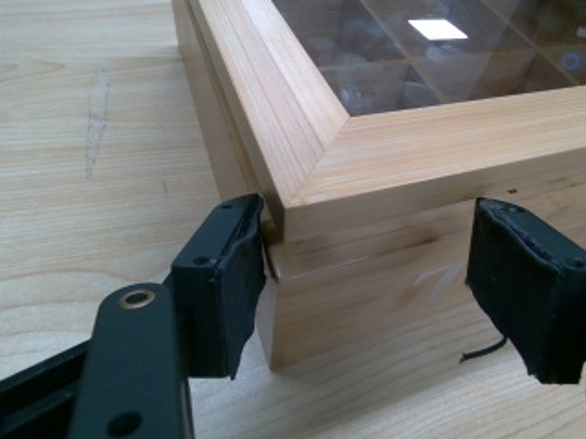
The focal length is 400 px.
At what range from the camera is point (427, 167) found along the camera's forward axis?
0.282 feet

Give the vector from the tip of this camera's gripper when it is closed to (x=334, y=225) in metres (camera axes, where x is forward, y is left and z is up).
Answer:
(-0.026, 0.011, 0.001)

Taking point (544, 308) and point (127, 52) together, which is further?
point (127, 52)

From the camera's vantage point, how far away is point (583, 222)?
0.515 feet

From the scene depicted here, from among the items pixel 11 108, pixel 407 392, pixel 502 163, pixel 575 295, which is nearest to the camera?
pixel 575 295

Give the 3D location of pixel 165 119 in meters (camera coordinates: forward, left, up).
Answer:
(0.236, 0.072, 0.057)

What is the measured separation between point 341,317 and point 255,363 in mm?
45

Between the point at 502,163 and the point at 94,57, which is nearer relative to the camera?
the point at 502,163

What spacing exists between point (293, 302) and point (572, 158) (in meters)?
0.081

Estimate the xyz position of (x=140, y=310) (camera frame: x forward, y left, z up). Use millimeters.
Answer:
(68, 25, -15)

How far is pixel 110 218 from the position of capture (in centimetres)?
19.2

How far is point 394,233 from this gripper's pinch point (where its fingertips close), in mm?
13

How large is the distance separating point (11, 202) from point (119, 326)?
16.5cm

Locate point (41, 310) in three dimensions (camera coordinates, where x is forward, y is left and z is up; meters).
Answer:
(0.164, 0.098, -0.036)

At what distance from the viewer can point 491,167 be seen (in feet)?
0.287

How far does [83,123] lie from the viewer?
228mm

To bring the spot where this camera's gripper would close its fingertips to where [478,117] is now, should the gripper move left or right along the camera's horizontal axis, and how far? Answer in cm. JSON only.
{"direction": "right", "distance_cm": 2.8}

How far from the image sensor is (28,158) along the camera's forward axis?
210 mm

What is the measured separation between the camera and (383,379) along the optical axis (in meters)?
0.156

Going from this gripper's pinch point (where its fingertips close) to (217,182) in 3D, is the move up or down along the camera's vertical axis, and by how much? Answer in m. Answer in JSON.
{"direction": "up", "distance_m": 0.021}

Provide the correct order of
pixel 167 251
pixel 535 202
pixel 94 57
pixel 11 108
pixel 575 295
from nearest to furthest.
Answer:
pixel 575 295, pixel 535 202, pixel 167 251, pixel 11 108, pixel 94 57

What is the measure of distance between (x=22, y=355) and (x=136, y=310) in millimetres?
117

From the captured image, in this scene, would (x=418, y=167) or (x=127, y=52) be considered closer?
(x=418, y=167)

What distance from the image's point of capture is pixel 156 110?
0.239 metres

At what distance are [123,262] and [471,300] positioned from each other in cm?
15.8

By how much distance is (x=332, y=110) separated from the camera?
9.7 cm

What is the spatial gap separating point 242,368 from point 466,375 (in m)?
0.092
